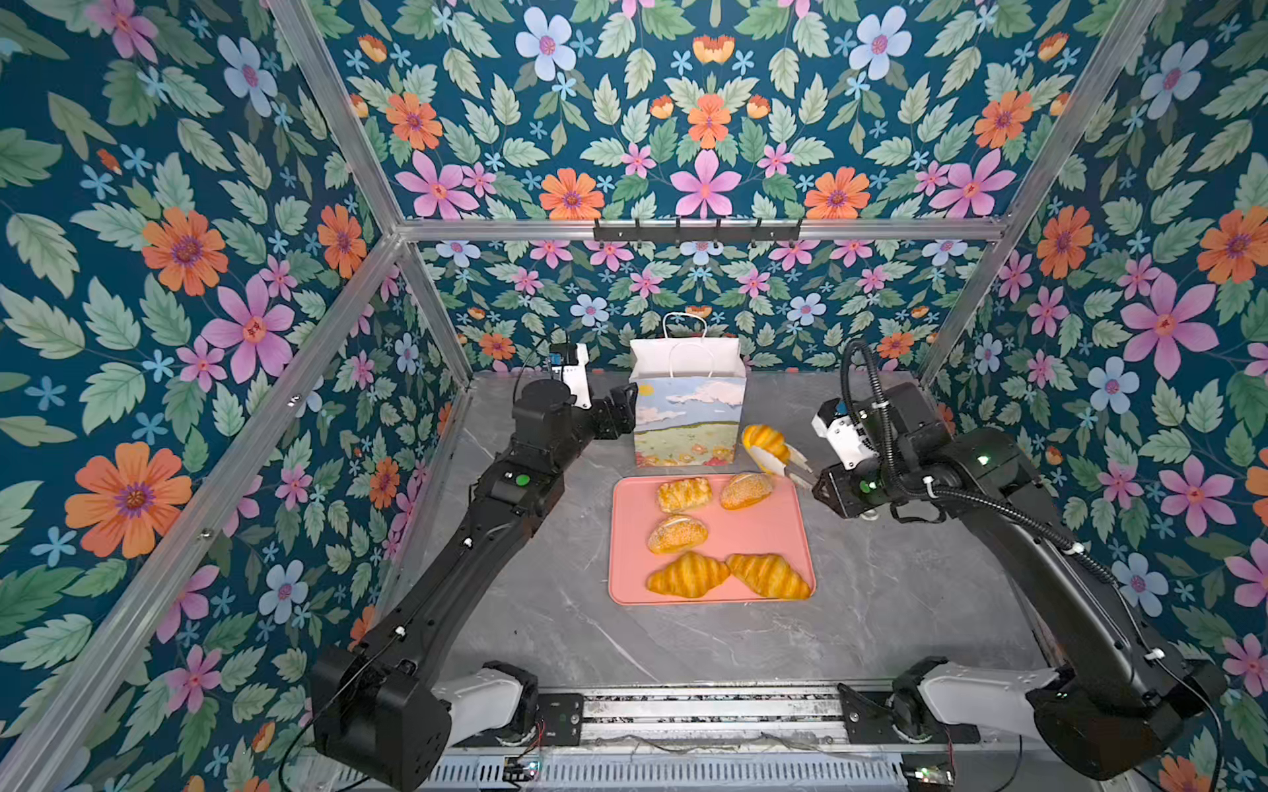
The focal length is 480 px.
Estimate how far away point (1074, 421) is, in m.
0.831
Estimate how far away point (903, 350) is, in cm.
121.4
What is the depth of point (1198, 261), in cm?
62.2
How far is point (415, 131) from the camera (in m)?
0.826
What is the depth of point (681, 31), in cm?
71.0
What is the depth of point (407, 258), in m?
0.978
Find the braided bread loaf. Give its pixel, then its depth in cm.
(675, 496), 96.3 cm
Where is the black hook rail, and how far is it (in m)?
(678, 231), 0.923 m
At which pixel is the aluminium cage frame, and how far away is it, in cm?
(139, 611), 48.5 cm
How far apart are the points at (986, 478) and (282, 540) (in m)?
0.915
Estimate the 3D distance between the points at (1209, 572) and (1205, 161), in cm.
52.5
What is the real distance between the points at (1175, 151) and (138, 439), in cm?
131.2
